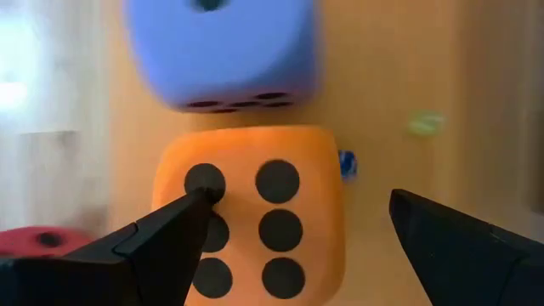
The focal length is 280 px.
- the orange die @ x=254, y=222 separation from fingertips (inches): 0.8
